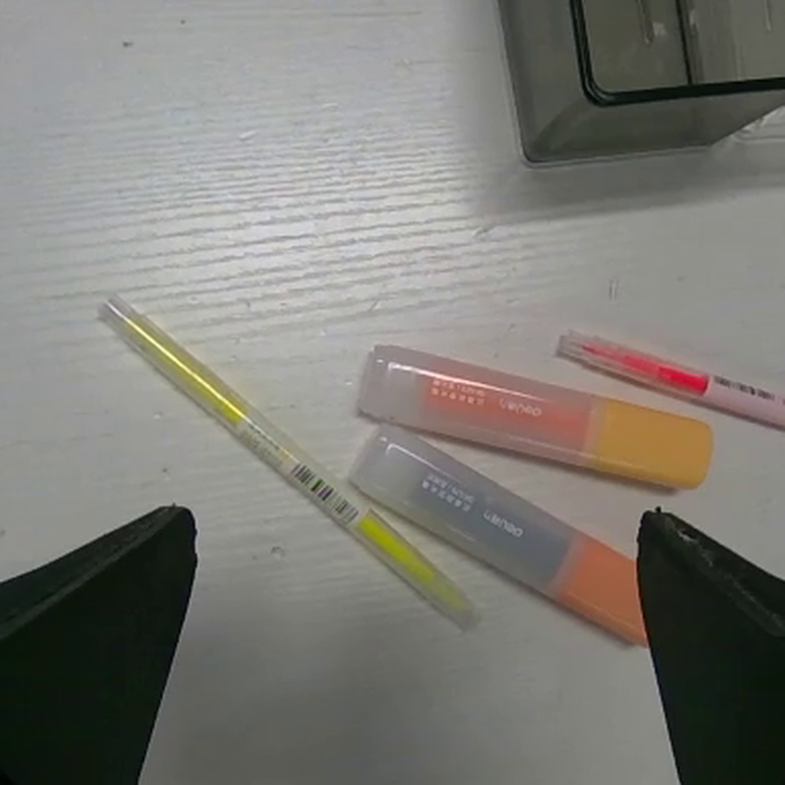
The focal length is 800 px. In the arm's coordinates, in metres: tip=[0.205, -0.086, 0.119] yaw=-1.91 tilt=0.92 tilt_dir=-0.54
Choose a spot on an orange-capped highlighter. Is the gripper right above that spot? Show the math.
Orange-capped highlighter: at (411, 389)
Spot straight below the gripper: (342, 493)
Error right in the image: about 0.020 m
Error up in the image: about 0.034 m
Image right, in the arm's axes = (cos(yaw), sin(yaw)) = (cos(-1.91), sin(-1.91)) = (-0.333, -0.943)
Image up, in the arm's axes = (-sin(yaw), cos(yaw)) = (0.943, -0.333)
Move = error right * image right + error up * image up = 0.020 * (-0.333, -0.943) + 0.034 * (0.943, -0.333) = (0.025, -0.030) m
New position = tip + move = (0.205, -0.086) + (0.025, -0.030) = (0.230, -0.116) m
Distance to move = sqrt(0.025^2 + (-0.030)^2) = 0.039 m
Lined up (within 0.02 m)? 0.039 >= 0.02, so no
